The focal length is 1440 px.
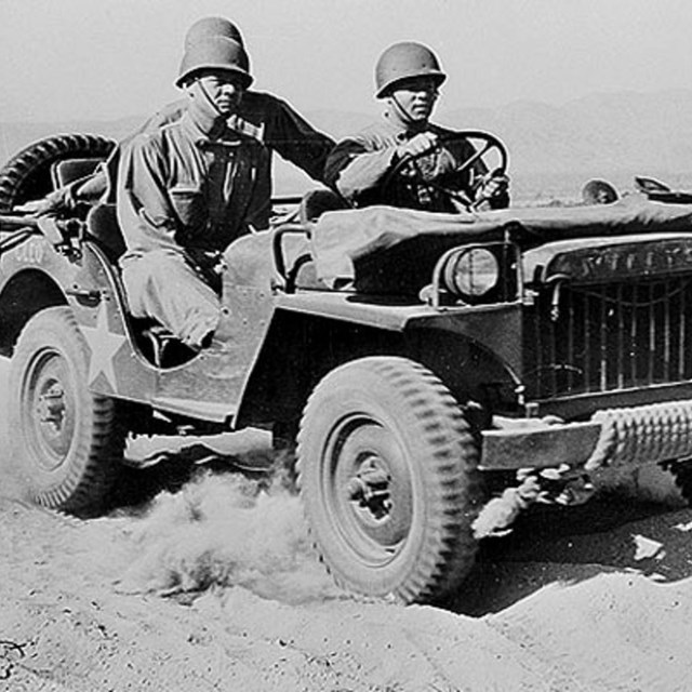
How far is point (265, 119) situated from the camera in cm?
661

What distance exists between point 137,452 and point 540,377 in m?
3.35

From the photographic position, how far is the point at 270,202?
656cm

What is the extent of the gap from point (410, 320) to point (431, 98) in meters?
2.15

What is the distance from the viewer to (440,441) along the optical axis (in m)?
4.46

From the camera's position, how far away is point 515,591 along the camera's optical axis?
16.0 ft

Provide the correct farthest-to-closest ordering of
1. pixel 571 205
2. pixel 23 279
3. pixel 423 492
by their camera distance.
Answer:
pixel 23 279
pixel 571 205
pixel 423 492

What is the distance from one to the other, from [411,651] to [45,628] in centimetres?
106

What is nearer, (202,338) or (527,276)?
(527,276)

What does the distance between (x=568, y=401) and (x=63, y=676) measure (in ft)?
6.18

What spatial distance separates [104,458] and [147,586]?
1.24 metres

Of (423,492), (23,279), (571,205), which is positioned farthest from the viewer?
(23,279)

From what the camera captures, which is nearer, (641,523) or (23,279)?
(641,523)

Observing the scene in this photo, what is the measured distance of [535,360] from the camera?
4.64 metres

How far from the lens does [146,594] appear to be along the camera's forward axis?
509cm

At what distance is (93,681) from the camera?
12.3 feet

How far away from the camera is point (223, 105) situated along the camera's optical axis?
6.11m

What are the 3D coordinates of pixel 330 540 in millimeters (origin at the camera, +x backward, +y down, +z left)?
(-4918, 664, 54)

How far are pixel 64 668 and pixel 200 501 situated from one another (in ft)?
8.17

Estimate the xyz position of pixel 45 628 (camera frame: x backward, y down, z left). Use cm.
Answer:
(-418, 82, 87)

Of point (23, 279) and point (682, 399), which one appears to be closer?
point (682, 399)

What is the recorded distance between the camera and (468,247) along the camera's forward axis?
4.43 m

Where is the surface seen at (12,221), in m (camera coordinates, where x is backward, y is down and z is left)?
(-6.71, -0.58, 1.56)
